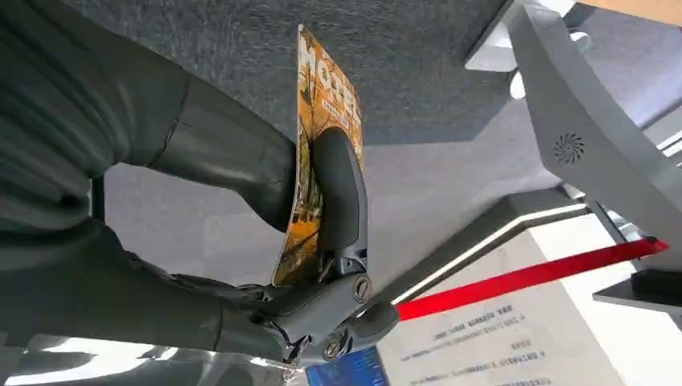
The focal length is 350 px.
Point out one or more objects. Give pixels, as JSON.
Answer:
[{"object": "card", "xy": [307, 181]}]

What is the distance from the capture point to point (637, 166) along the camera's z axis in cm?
93.7

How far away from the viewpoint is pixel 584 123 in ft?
3.378

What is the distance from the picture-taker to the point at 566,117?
1073 millimetres

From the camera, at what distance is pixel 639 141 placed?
1.003 metres

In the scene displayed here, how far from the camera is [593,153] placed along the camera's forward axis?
1025 mm

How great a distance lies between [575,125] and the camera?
3.454 ft

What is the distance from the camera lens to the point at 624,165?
96.3 centimetres

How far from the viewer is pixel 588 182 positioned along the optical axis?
3.463 ft
